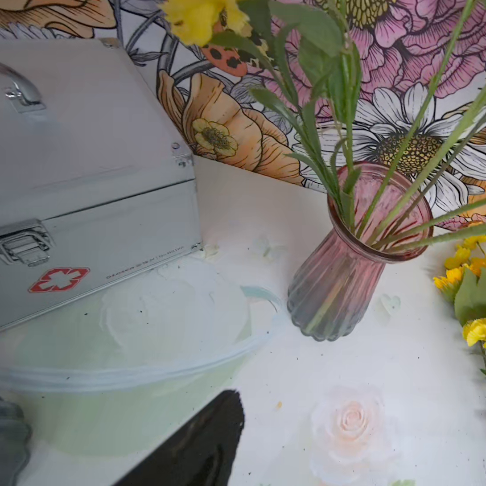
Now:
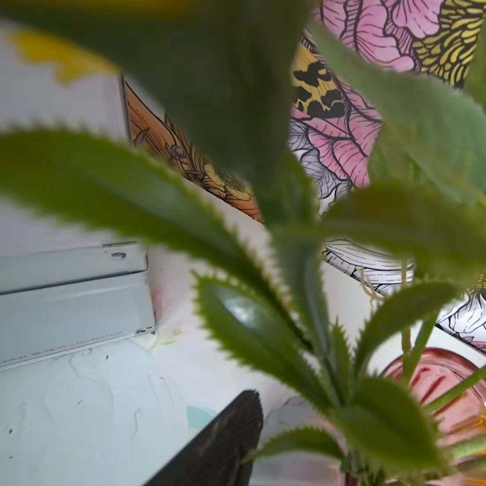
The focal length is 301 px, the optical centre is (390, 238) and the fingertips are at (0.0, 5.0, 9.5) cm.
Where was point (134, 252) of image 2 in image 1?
[189, 161]
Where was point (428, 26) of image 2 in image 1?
out of view
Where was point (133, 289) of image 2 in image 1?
[190, 196]
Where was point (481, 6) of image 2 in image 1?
out of view
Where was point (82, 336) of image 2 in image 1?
[162, 249]
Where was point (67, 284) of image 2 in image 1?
[158, 189]
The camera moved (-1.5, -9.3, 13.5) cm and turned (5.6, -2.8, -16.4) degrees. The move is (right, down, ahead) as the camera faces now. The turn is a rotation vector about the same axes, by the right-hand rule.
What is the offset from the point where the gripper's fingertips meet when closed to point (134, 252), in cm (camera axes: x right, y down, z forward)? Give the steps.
In image 1: (189, 161)
Lens distortion: small, but non-square pixels can throw off triangulation
Depth by eye ≈ 15.7 cm
Right of the camera = (x − centre x) × depth ÷ focal length = (134 − 390) × 15.7 ÷ 301 = -13.4 cm
Down from the camera = (y − centre y) × depth ÷ focal length = (252 − 238) × 15.7 ÷ 301 = 0.7 cm
From the fingertips = (right, down, depth) − fingertips = (-13.4, 0.7, 15.7) − (0.0, 5.0, 9.5) = (-13.4, -4.3, 6.2) cm
Between the fingers? no
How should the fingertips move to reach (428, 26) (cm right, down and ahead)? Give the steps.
In image 1: out of view, so can't triangulate
Depth by eye ≈ 18.9 cm
Right of the camera ≈ 2.4 cm
Down from the camera ≈ -12.5 cm
From the fingertips = (right, down, depth) − fingertips = (2.4, -12.5, 18.9) − (0.0, 5.0, 9.5) = (2.4, -17.5, 9.4) cm
Between the fingers? no
